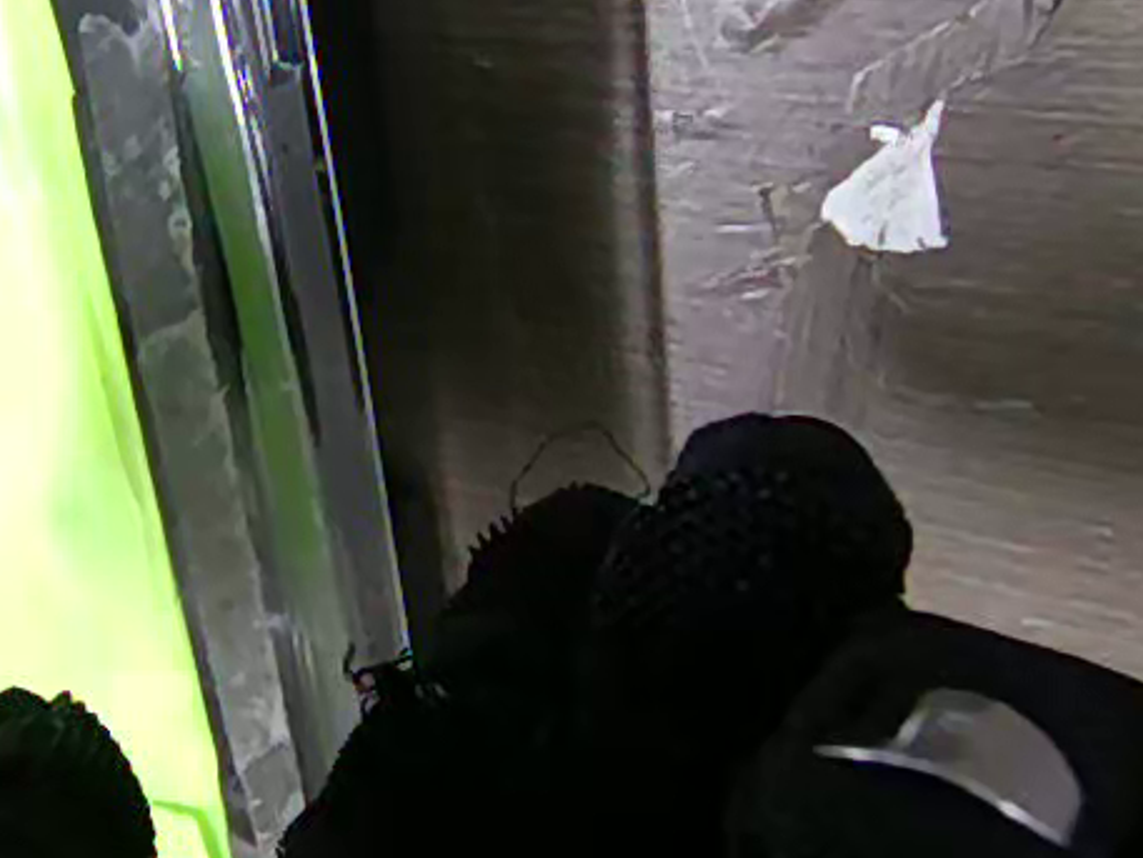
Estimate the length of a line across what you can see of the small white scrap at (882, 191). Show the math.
True size ≈ 1.3 cm
Edges: (882, 126), (882, 251)
Size in pixels = 251 - 126 = 125 px
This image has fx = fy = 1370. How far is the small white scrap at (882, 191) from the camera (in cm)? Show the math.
Depth = focal length · true size / size in pixels = 1370 · 1.3 / 125 = 14.2 cm
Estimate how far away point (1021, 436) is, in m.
0.15
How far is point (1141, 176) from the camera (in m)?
0.13
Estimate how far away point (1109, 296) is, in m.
0.13
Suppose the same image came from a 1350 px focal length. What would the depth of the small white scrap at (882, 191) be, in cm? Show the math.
Depth = focal length · true size / size in pixels = 1350 · 1.3 / 125 = 14.0 cm
